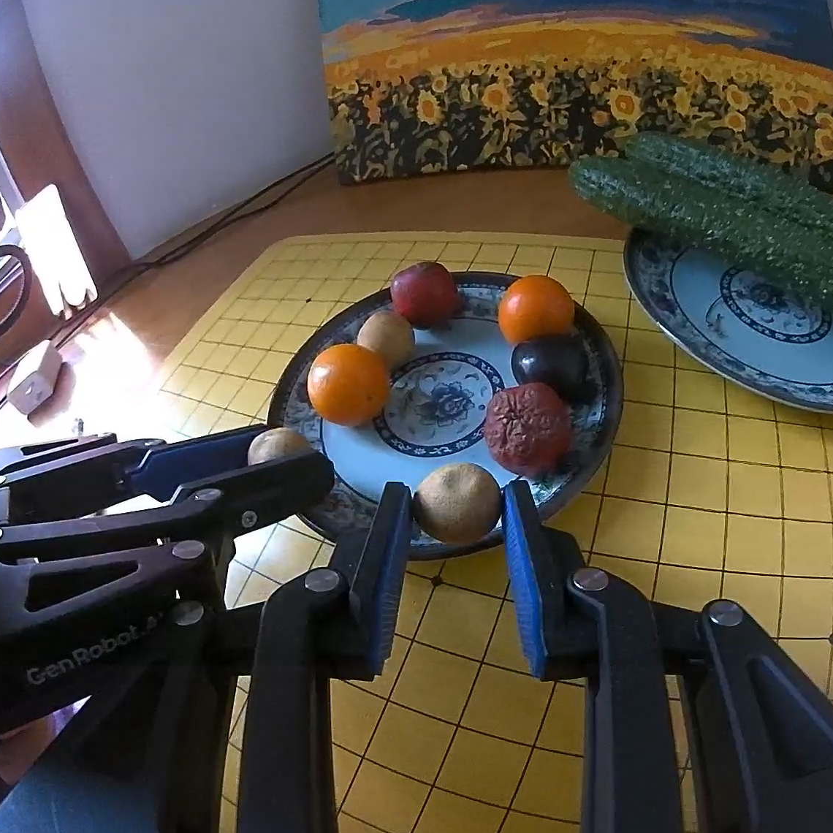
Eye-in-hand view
The width of the orange located at 346,378 is 1.3 inches.
The wrinkled red fruit located at 529,420 is roughly 1.1 inches across.
Comparing the sunflower painting and the orange located at 346,378, the smaller distance from the camera belongs to the orange.
